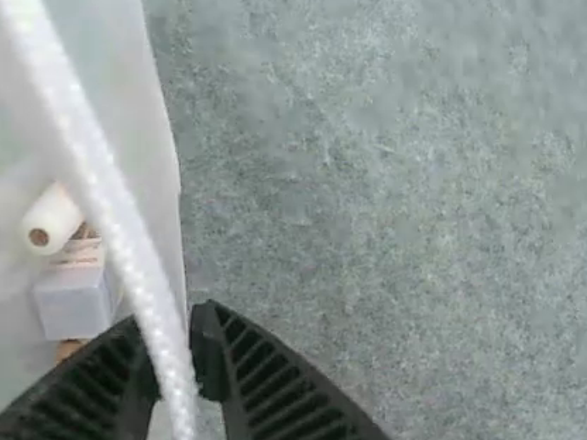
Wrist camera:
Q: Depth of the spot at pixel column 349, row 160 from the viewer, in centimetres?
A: Depth: 31.7 cm.
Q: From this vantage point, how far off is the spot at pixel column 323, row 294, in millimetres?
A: Close to 311 mm.
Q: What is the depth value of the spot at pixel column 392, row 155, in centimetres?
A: Depth: 32.4 cm.
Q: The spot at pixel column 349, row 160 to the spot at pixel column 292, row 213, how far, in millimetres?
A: They're about 39 mm apart.
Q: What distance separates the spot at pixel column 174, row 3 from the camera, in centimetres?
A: It's roughly 29.5 cm from the lens.
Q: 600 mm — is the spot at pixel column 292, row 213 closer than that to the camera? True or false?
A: True
